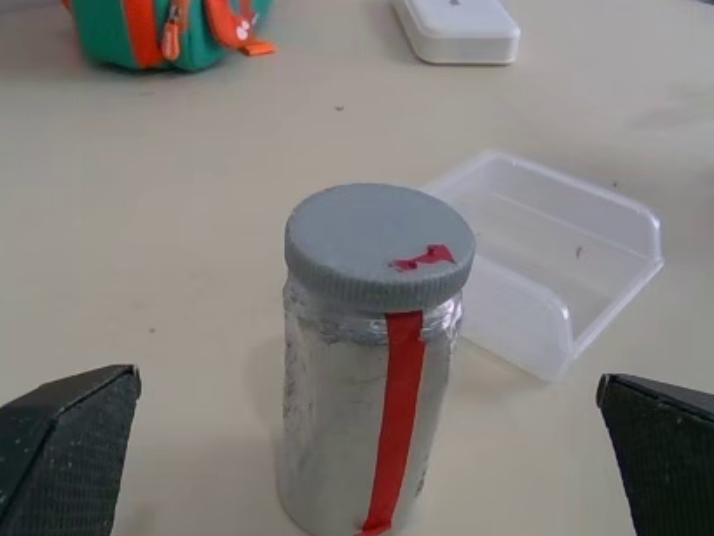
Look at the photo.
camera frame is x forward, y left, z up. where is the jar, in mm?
(171, -15, 23)
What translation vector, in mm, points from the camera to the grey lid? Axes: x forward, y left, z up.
(177, -8, 29)
